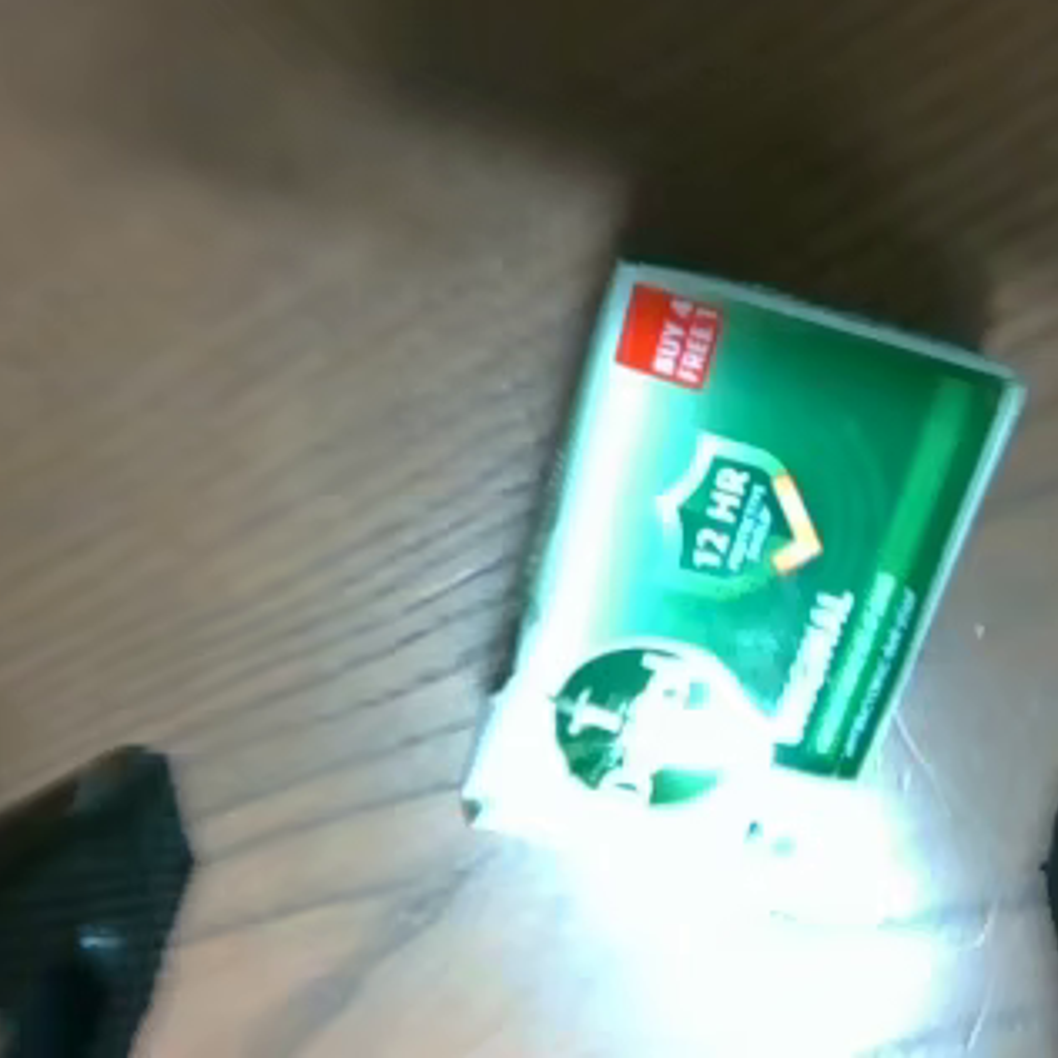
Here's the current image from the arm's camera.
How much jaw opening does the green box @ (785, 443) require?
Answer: roughly 5.1 cm
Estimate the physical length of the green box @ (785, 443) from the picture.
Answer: Looks like 7.4 cm.
